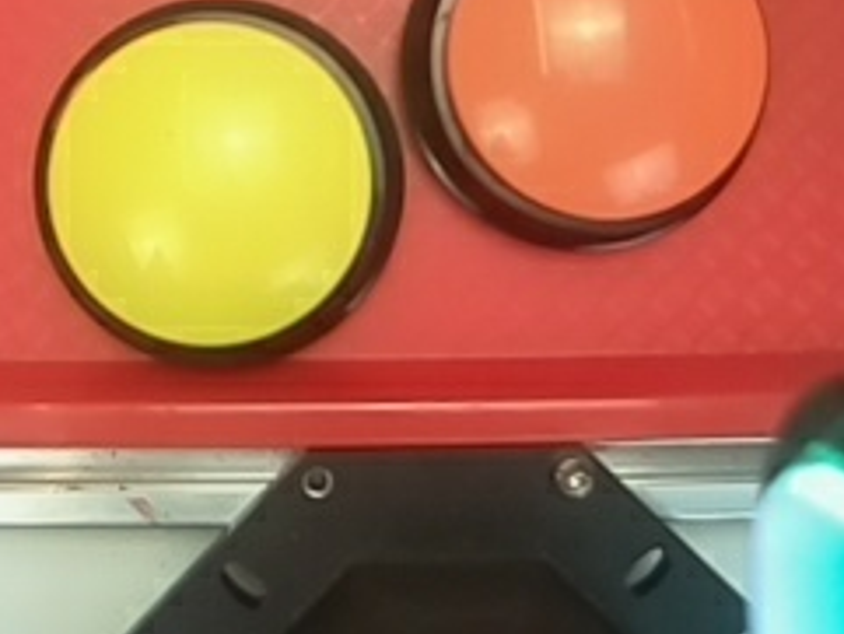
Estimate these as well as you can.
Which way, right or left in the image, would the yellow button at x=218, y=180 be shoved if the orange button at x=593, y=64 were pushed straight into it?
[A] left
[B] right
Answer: A
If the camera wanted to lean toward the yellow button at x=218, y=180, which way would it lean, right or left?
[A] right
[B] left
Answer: B
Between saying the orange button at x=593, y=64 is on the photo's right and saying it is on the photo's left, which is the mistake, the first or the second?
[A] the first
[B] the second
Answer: B
